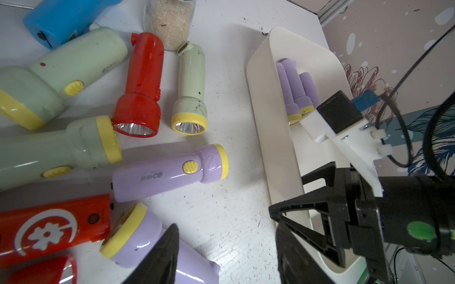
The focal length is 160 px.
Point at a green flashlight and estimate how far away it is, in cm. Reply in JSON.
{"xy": [195, 116], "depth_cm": 19.0}
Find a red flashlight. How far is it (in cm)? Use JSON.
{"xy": [136, 117], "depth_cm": 15.9}
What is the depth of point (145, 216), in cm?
14.7
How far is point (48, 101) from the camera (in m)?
0.14
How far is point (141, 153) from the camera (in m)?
0.19
